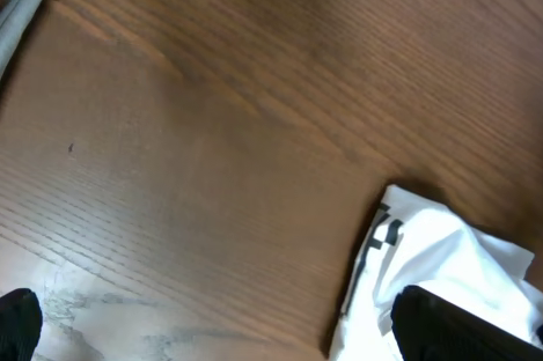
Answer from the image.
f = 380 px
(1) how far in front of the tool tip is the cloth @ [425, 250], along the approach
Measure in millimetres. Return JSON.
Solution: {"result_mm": 178}
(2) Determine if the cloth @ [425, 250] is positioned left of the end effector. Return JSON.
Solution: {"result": false}
